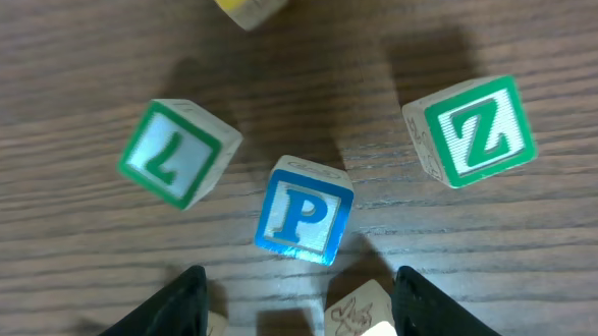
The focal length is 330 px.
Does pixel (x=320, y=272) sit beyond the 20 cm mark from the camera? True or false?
false

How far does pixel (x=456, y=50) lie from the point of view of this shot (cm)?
around 13.1 cm

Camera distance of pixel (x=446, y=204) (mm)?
around 143 mm

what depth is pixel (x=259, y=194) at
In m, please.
around 0.147 m

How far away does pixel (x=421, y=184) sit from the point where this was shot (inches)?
around 5.6 in

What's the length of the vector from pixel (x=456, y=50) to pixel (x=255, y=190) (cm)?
around 10.1 cm

